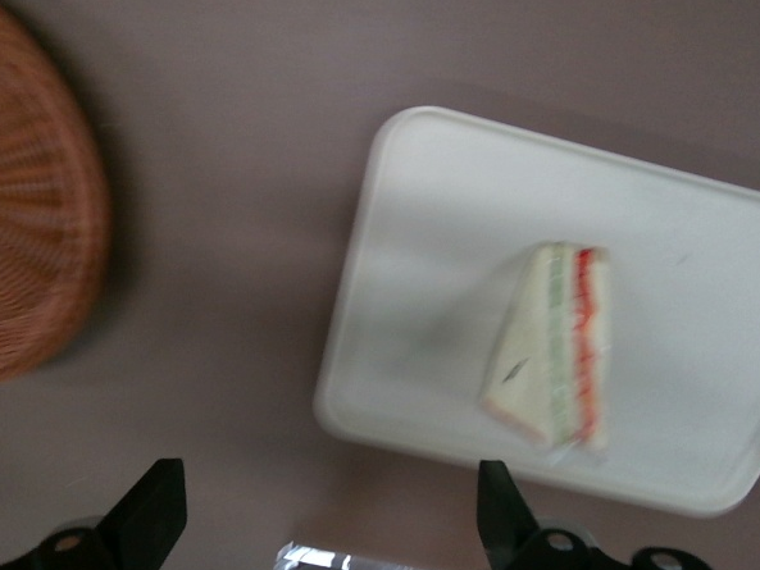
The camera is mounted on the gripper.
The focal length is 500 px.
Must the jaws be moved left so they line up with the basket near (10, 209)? yes
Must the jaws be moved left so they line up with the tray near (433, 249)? no
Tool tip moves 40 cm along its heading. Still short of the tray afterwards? no
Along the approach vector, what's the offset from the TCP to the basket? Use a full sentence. For the fingertips to be even with the basket, the arm must advance 21.6 cm.
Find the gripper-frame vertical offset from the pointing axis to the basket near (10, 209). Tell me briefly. It's 8.9 cm up.
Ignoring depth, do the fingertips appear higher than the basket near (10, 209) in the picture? No.
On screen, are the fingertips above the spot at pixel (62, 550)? Yes.
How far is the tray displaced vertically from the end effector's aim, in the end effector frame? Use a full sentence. From the hand camera's perspective, the tray is offset from the gripper centerline by 6.0 cm up.
